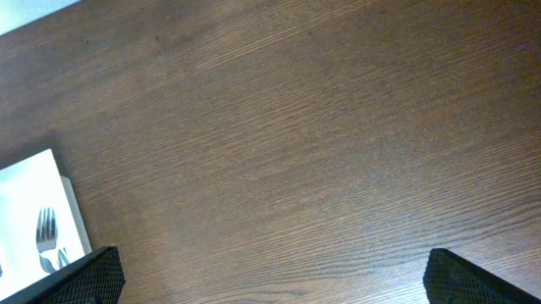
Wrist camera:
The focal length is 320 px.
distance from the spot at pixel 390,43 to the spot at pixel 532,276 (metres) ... 0.276
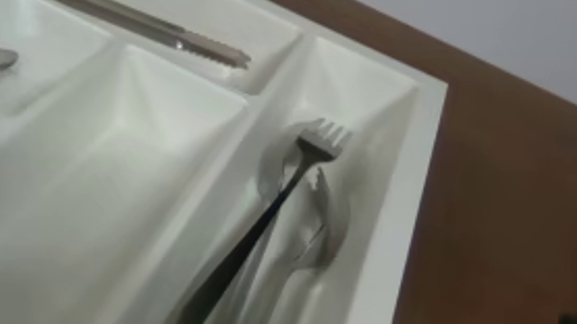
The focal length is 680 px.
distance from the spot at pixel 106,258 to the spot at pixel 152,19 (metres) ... 0.205
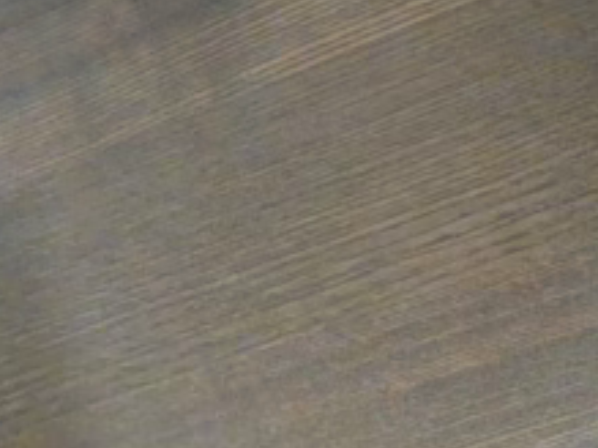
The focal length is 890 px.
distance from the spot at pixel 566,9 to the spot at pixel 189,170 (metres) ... 0.170
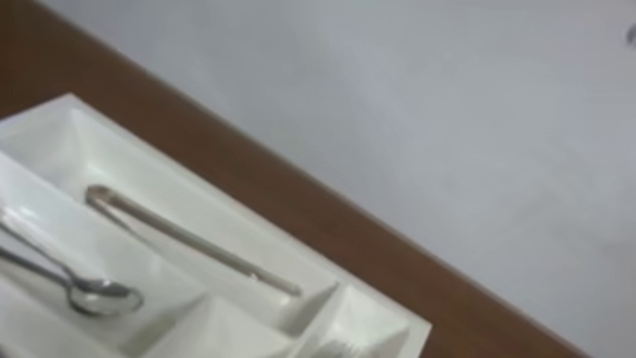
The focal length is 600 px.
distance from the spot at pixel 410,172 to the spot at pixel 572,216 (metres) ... 0.192
